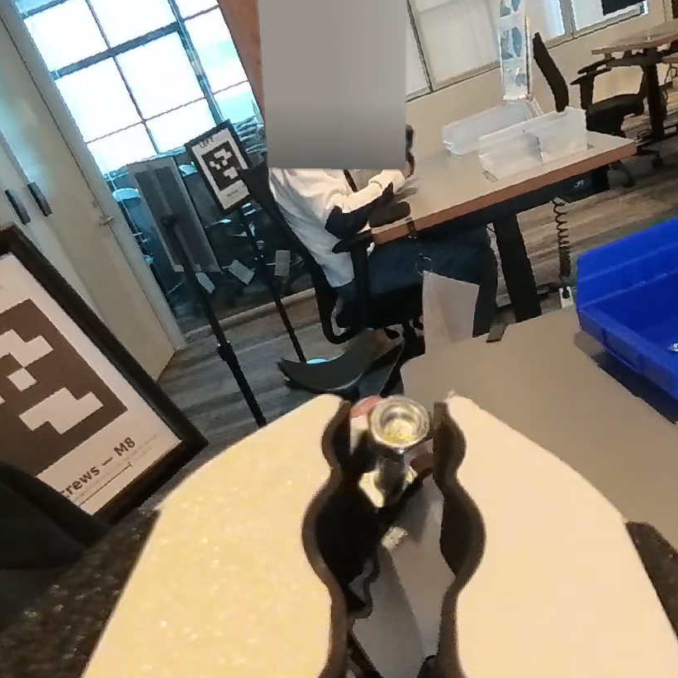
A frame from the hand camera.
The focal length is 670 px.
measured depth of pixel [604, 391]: 62 cm
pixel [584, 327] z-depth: 69 cm
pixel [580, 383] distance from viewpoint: 65 cm
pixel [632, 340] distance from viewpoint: 58 cm
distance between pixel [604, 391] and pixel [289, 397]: 257 cm
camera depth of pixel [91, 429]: 72 cm
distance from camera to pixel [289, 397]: 313 cm
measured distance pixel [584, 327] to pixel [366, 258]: 159 cm
